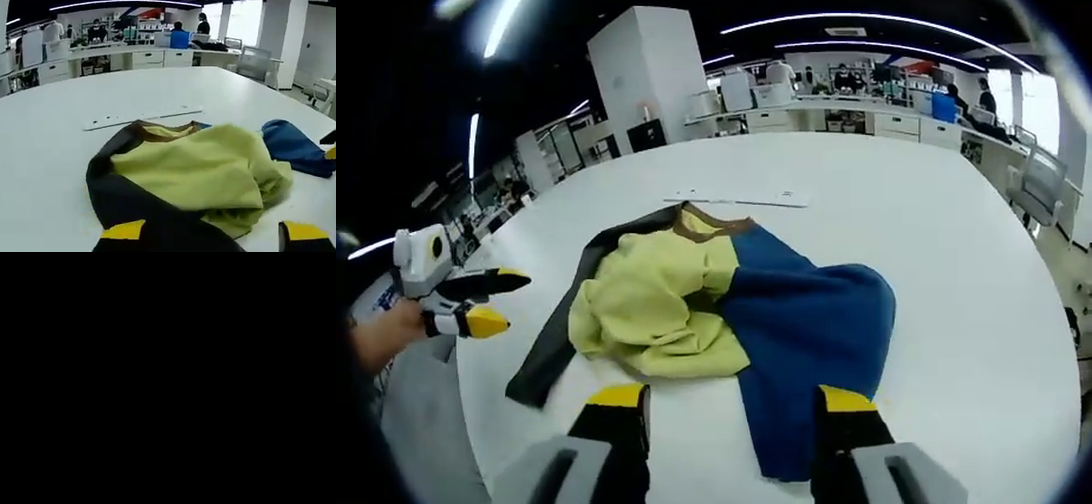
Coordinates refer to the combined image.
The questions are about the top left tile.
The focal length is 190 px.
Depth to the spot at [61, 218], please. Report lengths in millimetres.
201 mm

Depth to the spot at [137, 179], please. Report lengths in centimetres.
25.4 cm

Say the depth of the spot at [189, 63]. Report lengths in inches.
95.6 in

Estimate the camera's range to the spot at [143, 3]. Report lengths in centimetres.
553.7 cm

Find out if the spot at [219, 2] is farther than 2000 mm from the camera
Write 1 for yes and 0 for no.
1

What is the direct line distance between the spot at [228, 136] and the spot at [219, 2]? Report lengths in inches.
267.1 in

